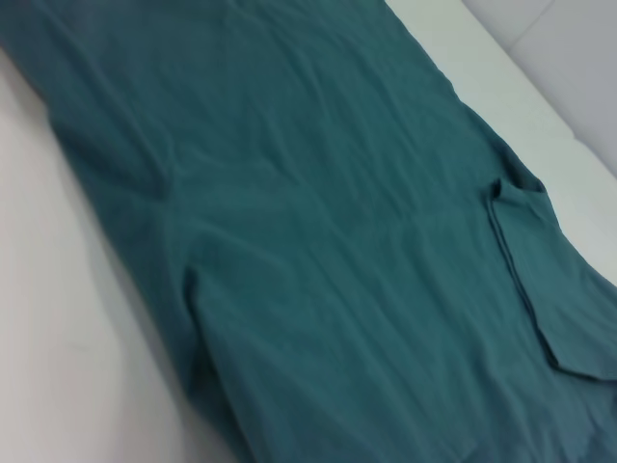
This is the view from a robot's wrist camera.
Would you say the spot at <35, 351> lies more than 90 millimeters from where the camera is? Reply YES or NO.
YES
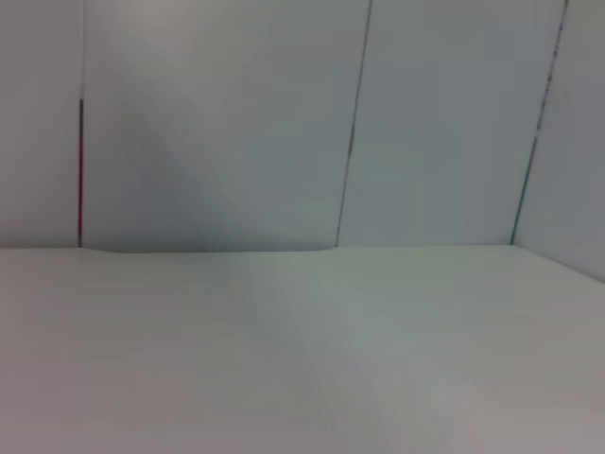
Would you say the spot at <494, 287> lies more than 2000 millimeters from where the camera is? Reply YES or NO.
NO
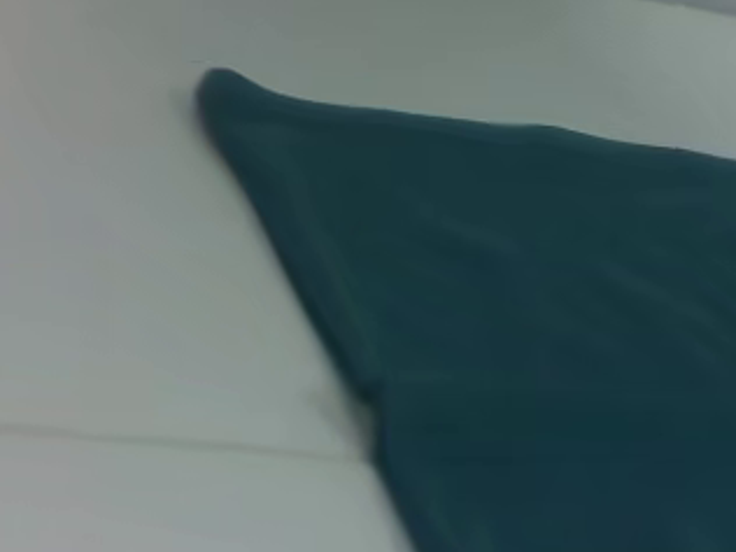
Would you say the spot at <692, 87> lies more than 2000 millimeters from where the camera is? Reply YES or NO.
NO
